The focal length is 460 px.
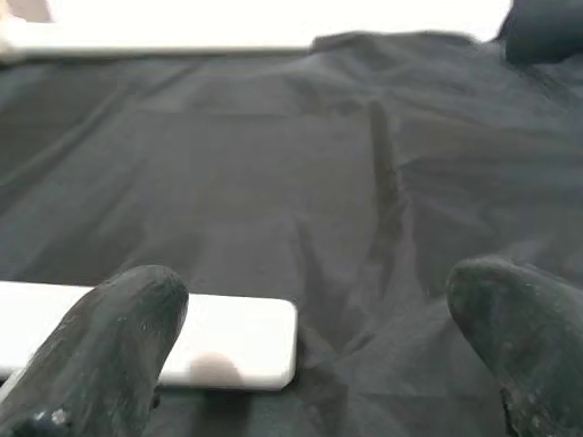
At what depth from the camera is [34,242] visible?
0.213 metres

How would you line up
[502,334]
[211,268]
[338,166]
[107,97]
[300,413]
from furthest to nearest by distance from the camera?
[107,97] > [338,166] > [211,268] > [300,413] > [502,334]

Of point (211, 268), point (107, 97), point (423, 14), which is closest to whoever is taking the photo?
point (211, 268)

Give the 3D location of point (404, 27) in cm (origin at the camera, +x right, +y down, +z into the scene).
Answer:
(14.3, -24.3, 59.9)

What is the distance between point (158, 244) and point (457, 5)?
20.83 inches

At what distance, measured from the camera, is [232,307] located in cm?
15.1

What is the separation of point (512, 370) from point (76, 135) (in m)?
0.317

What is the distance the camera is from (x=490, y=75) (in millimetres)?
458

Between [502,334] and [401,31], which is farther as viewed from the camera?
[401,31]

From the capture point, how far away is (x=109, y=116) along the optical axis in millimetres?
355

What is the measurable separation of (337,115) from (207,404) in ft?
0.857

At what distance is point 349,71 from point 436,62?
0.099 m

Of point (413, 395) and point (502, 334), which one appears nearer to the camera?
point (502, 334)

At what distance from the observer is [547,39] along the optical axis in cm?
46.3

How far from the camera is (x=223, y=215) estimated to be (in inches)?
9.32

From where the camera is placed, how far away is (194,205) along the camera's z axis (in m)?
0.245

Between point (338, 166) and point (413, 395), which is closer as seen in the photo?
point (413, 395)

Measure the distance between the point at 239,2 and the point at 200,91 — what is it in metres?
0.252

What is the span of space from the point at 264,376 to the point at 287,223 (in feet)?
0.337

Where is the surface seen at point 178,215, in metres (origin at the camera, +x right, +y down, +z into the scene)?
(-0.059, -0.001, 0.237)

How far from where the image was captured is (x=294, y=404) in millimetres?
144

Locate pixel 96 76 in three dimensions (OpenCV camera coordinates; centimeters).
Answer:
(-19.8, -14.3, 46.6)

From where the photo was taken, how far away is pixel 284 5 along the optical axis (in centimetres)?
60.0
